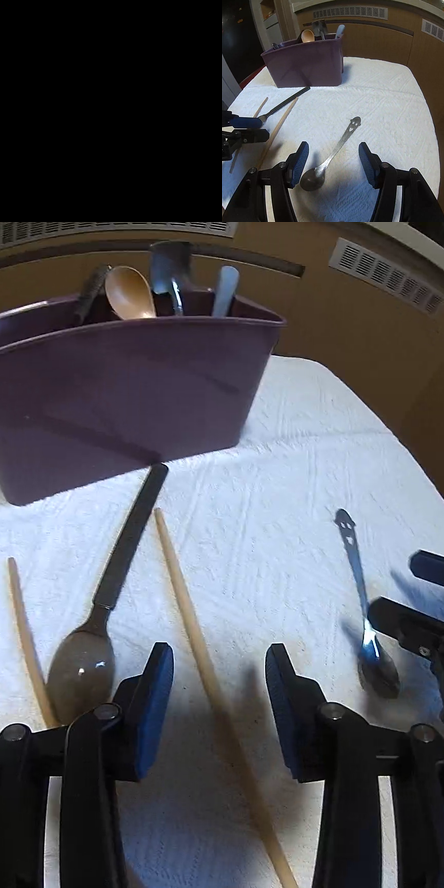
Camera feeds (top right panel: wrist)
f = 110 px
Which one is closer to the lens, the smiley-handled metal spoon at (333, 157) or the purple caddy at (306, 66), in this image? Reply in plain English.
Of the smiley-handled metal spoon at (333, 157) and the purple caddy at (306, 66), the lower depth value goes to the smiley-handled metal spoon.

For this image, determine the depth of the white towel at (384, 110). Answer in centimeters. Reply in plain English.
Looking through the camera, the white towel at (384, 110) is about 18.2 centimeters away.

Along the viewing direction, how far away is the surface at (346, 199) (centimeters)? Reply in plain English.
In this image, the depth of the surface at (346, 199) is roughly 10.0 centimeters.

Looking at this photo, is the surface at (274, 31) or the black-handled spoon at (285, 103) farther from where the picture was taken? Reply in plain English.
For the surface at (274, 31) versus the black-handled spoon at (285, 103), the deeper object is the surface at (274, 31).

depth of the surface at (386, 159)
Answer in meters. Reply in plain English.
Relative to the camera, the surface at (386, 159) sits at a depth of 0.128 meters.

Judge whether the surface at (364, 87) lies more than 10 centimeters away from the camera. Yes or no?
Yes.

